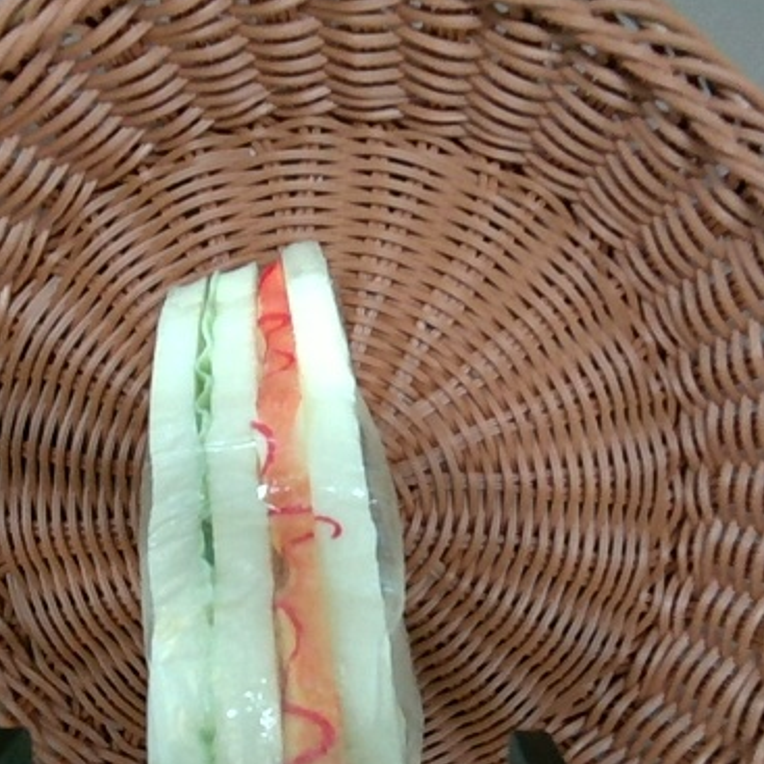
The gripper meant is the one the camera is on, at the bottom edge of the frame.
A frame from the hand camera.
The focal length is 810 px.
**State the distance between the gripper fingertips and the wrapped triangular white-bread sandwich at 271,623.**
Distance from the claw tips to the wrapped triangular white-bread sandwich at 271,623 is estimated at 2.9 cm.

